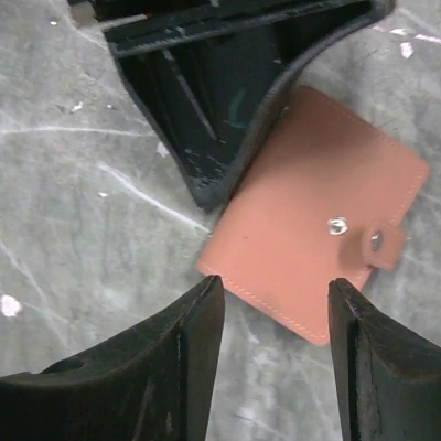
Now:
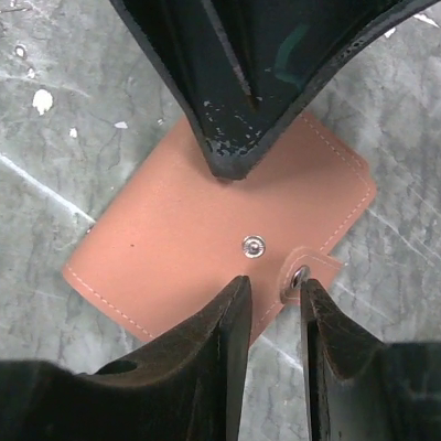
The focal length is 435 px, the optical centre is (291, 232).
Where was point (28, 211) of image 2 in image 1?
[161, 230]
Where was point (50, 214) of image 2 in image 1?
[177, 230]
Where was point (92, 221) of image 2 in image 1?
[208, 231]
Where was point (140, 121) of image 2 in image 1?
hidden
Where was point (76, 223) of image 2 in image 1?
[197, 234]
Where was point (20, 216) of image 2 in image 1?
[156, 235]
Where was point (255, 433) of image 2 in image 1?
hidden
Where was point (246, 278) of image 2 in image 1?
moved
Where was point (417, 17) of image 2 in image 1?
[427, 39]
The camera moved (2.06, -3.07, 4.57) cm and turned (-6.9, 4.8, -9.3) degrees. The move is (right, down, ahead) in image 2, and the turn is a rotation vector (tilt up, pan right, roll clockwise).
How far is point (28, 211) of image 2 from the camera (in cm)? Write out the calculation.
In image 1: (161, 230)
Lens distortion: small
With the camera's turn undone = (161, 230) rotated by (6.9, -4.8, 9.3) degrees = (125, 152)
Shift in x = 125 − 28 = 97 px
Pixels from centre = 125 − 291 = -166 px
Depth = (focal length × move right − pixels from centre × move ahead) ÷ shift = (435 × 2.06 − (-166) × 4.57) ÷ 97 = (896.1 − (-758.62)) ÷ 97 = 1654.72 ÷ 97 = 17.1 cm
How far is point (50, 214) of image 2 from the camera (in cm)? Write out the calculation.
In image 1: (177, 230)
Lens distortion: small
With the camera's turn undone = (177, 230) rotated by (6.9, -4.8, 9.3) degrees = (142, 155)
Shift in x = 142 − 50 = 92 px
Pixels from centre = 142 − 291 = -149 px
Depth = (focal length × move right − pixels from centre × move ahead) ÷ shift = (435 × 2.06 − (-149) × 4.57) ÷ 92 = (896.1 − (-680.93)) ÷ 92 = 1577.03 ÷ 92 = 17.1 cm
